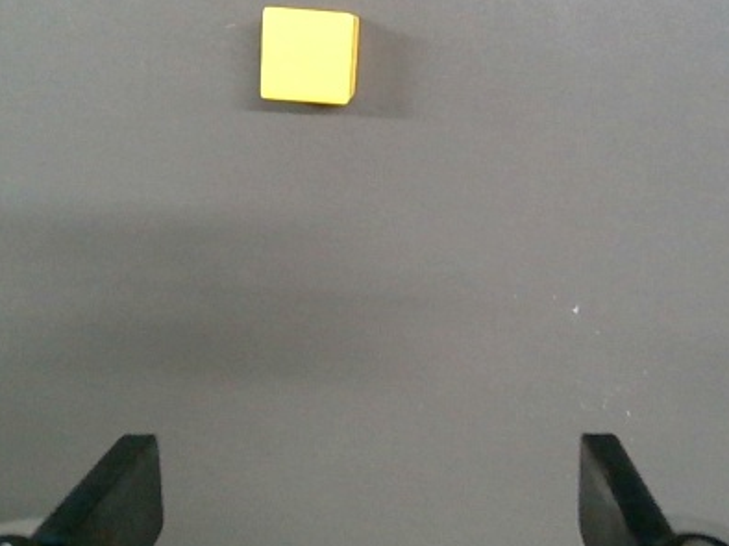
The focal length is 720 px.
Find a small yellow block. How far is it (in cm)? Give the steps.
Location: (309, 45)
Edge pixels: (261, 53), (355, 59)
Apparent size = sqrt((355 - 261)^2 + (59 - 53)^2) = 94 px
Actual size: about 5.2 cm
Depth = focal length * actual size / apparent size = 720 * 5.2 / 94 = 39.8 cm
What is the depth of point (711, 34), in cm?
44.0
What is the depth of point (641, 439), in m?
0.50
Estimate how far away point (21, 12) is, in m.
0.43
